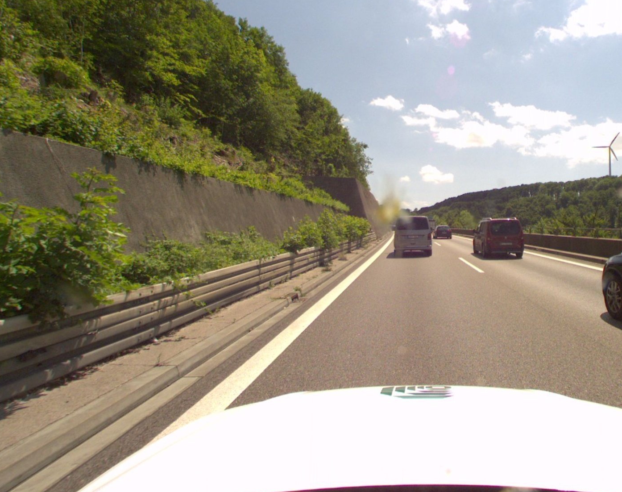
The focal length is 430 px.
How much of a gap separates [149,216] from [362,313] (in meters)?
4.66

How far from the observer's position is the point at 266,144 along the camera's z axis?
42.1m

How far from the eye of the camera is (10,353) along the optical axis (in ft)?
13.4

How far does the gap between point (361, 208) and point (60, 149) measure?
33.1 m

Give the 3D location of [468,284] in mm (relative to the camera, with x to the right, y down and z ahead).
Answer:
(4015, 981, 10435)

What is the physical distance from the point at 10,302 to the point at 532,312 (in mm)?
6692

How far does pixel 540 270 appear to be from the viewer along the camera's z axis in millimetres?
12925

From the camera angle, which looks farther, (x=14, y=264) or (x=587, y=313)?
(x=587, y=313)

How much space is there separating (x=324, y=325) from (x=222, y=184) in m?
7.71

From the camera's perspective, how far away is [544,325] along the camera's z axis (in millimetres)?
5897

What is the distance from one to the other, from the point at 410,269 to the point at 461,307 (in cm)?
700

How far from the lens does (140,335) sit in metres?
5.59

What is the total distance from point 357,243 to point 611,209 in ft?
55.7

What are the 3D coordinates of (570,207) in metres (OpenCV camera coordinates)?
(19.50, -2.77, 29.05)

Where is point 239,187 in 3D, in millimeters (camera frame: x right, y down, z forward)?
(-2119, -1886, 14808)

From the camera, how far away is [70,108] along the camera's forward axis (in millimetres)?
9107

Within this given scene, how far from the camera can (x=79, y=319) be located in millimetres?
4834

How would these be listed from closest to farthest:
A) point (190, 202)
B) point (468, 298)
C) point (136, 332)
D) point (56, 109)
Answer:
point (136, 332)
point (468, 298)
point (56, 109)
point (190, 202)

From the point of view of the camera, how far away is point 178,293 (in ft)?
21.0

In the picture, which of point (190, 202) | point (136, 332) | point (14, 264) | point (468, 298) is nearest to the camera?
point (14, 264)

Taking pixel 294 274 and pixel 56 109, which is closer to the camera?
pixel 56 109

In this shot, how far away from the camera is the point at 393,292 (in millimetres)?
9731

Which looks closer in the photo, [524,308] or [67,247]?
[67,247]
